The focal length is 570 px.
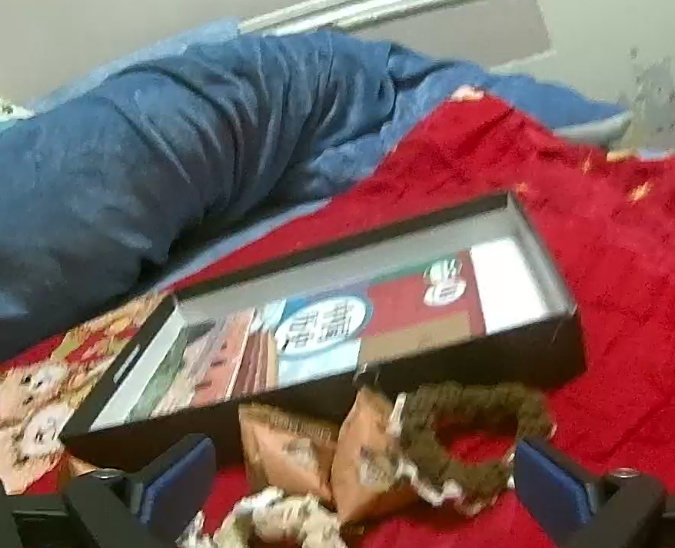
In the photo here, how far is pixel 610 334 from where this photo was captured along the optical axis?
290mm

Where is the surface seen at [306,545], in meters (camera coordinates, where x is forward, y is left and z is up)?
(0.215, 0.014, -0.110)

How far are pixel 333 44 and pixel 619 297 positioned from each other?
2.366 feet

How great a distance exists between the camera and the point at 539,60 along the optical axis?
1330 mm

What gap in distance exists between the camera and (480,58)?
1.309m

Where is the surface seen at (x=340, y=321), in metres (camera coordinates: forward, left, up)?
(0.427, -0.003, -0.035)

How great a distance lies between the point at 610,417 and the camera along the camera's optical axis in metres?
0.238

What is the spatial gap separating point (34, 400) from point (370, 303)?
347mm

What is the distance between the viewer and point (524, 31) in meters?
1.304

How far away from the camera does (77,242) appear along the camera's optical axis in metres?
0.669

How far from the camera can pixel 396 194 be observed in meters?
0.714

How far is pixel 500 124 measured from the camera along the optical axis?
2.316 feet

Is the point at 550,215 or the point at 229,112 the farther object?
the point at 229,112

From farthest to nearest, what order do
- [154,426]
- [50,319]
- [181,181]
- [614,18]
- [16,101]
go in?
[614,18] → [16,101] → [181,181] → [50,319] → [154,426]

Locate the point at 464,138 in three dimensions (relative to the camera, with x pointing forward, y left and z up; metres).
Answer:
(0.712, -0.162, 0.175)

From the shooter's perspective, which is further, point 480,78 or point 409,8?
point 409,8

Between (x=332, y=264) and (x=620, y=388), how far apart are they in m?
0.290

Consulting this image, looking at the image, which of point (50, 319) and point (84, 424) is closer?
point (84, 424)

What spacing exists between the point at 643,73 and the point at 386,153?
3.353 ft

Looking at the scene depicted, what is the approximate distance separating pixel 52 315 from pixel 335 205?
0.400m

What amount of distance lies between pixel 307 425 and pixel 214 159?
1.897ft

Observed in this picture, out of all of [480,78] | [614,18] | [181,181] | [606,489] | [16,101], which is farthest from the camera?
[614,18]

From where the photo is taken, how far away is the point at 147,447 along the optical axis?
32.1cm
